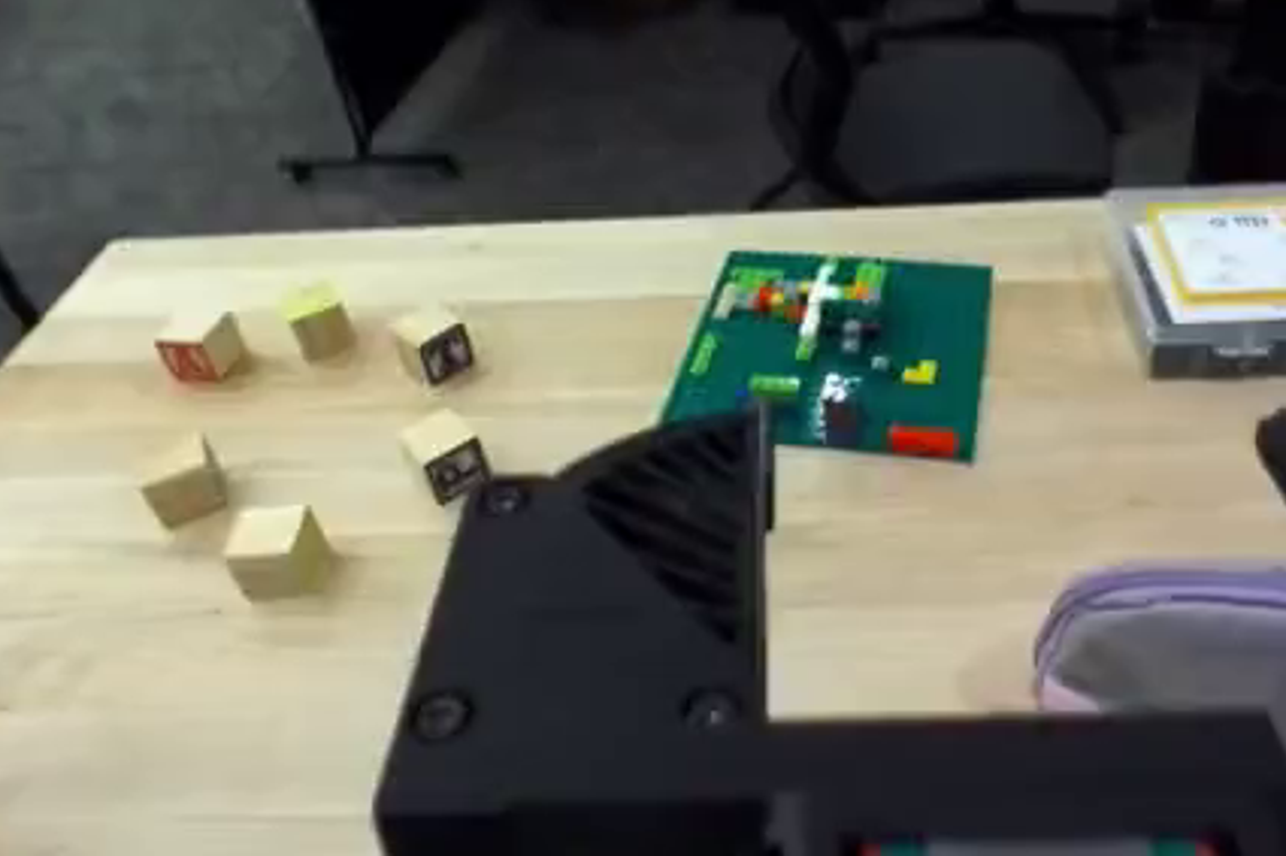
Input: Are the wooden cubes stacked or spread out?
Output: The wooden cubes are spread out separately on the table.
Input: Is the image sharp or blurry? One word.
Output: Blurry
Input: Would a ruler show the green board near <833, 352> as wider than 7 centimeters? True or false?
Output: True.
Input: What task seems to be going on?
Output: A robot gripper seems to be set up to handle small toy blocks on a table.
